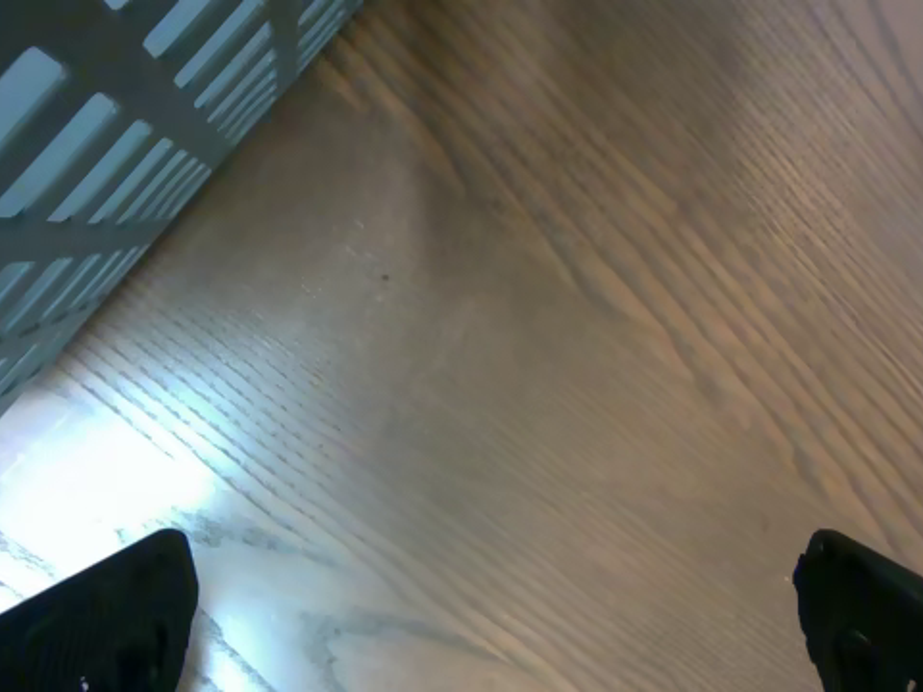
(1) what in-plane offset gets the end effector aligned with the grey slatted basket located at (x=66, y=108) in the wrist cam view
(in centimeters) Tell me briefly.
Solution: Move the gripper 7.5 centimeters left and 6.2 centimeters up.
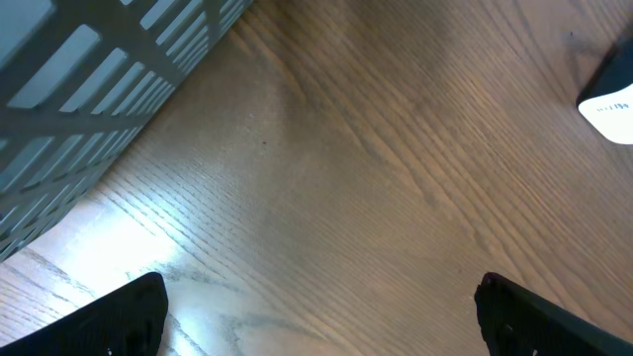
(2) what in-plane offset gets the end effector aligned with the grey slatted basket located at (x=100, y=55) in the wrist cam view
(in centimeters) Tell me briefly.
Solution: Move the gripper 7.5 centimeters left and 6.2 centimeters up.
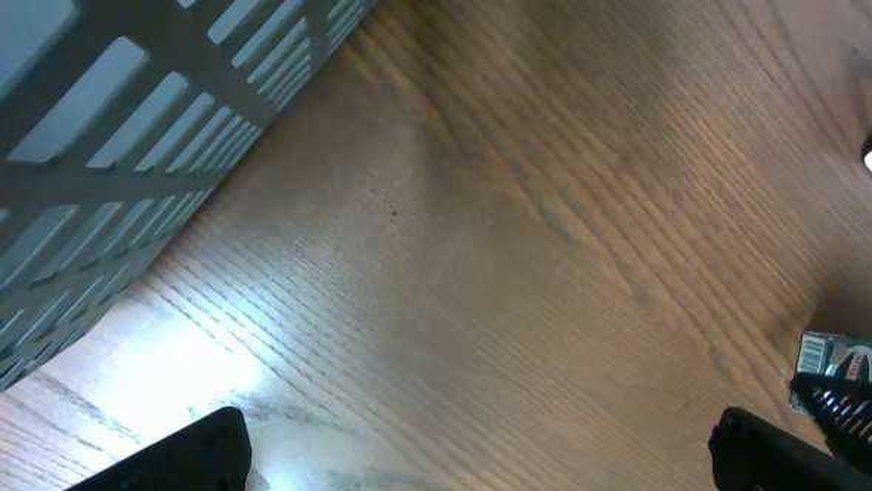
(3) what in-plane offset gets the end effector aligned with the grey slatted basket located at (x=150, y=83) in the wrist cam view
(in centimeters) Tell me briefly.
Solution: Move the gripper 7.5 centimeters left and 6.2 centimeters up.
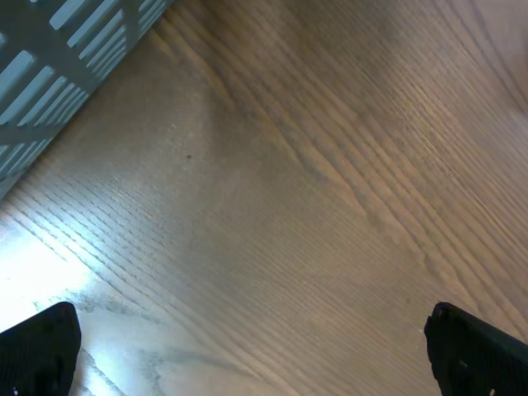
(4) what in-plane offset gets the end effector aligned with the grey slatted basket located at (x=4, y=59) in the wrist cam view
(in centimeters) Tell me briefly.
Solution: Move the gripper 7.5 centimeters left and 6.2 centimeters up.
